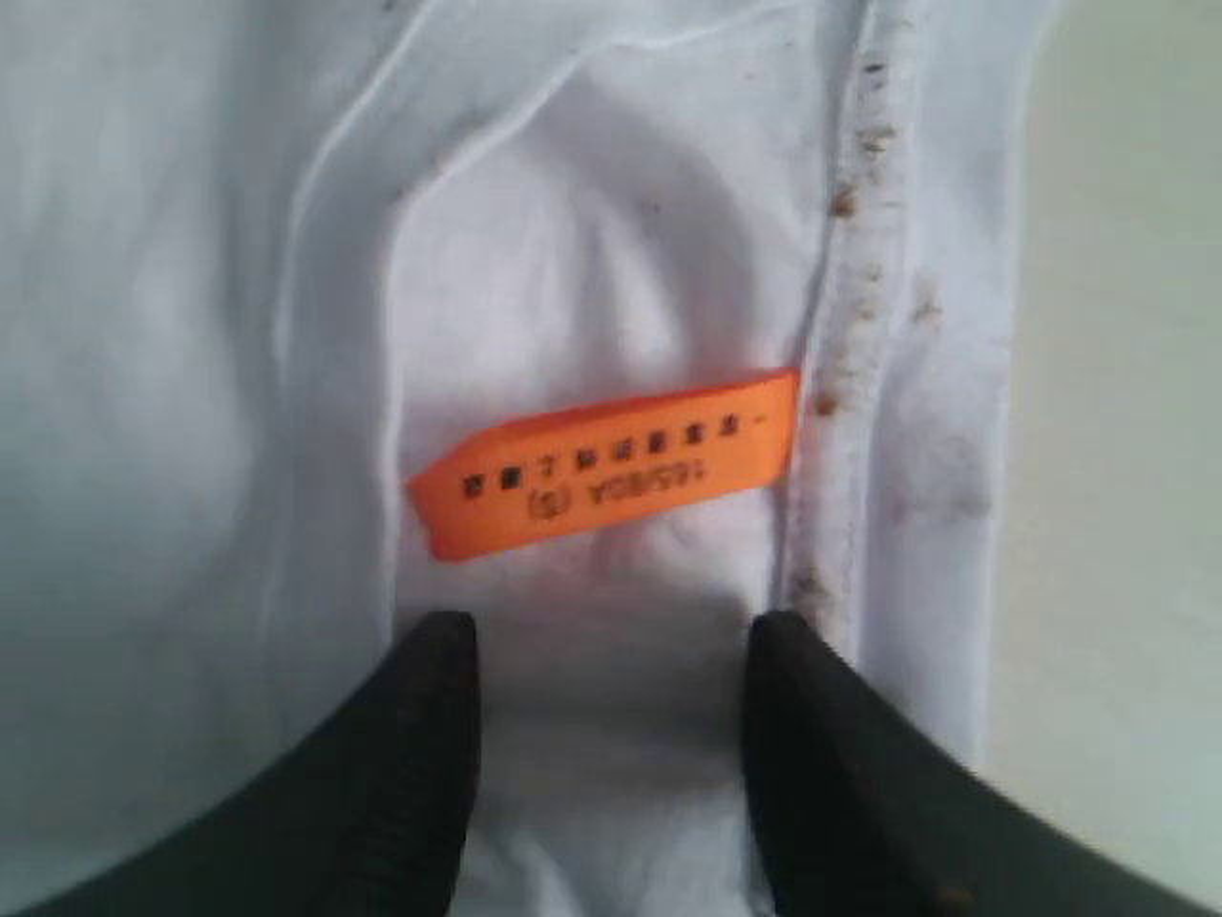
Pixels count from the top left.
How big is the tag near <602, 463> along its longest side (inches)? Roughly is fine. 2 in
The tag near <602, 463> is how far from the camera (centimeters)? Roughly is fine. 11 cm
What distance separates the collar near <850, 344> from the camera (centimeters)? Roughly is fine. 12 cm
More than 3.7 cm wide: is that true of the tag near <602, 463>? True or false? false
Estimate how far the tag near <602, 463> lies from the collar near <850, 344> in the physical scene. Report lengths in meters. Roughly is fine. 0.04 m
